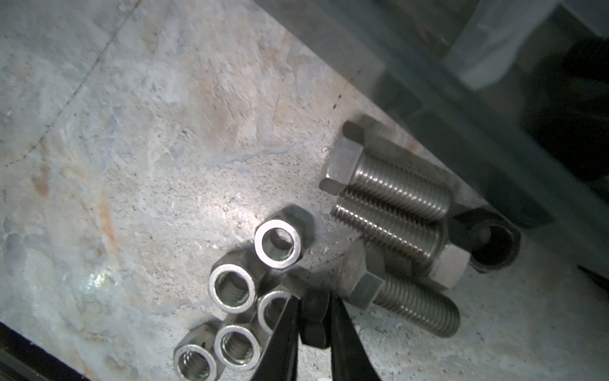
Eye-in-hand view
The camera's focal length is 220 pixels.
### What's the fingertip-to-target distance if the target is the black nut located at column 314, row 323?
0.01m

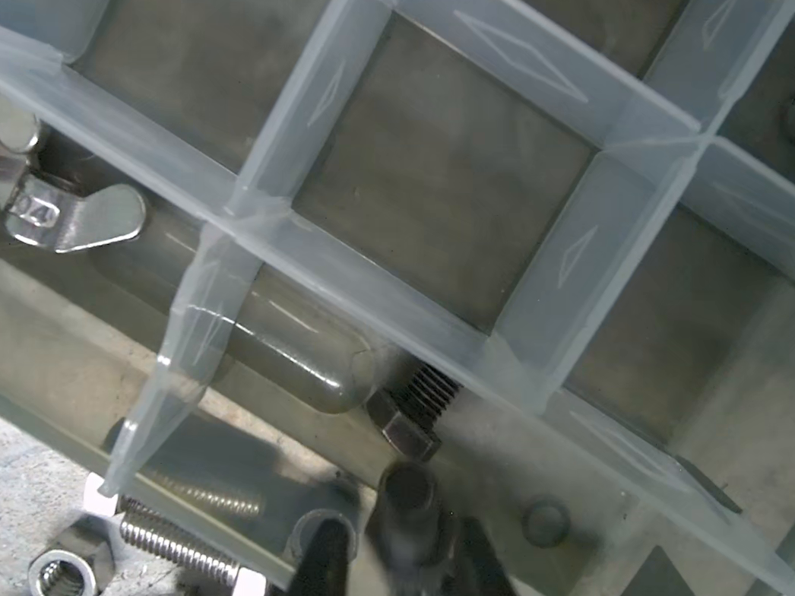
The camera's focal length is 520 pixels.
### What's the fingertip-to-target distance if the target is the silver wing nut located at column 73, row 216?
0.12m

